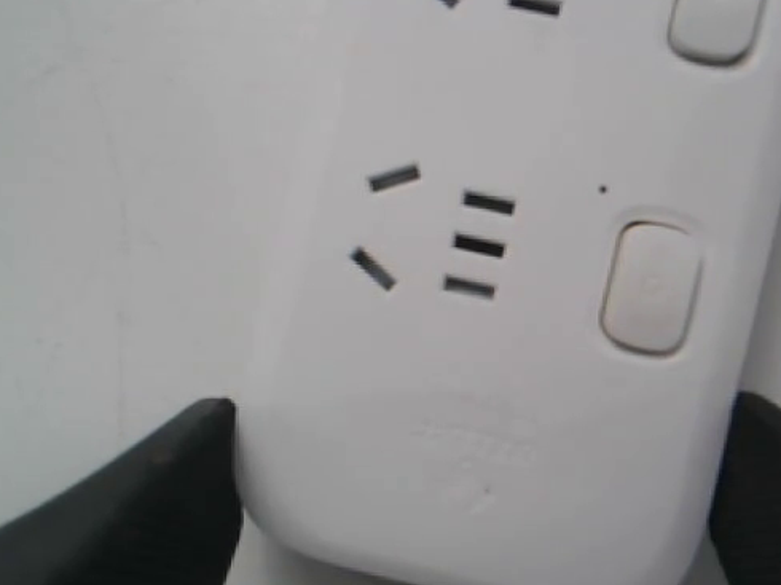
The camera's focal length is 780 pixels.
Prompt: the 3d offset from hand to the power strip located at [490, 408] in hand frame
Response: 0.1 cm to the right, then 1.7 cm up, then 0.6 cm back

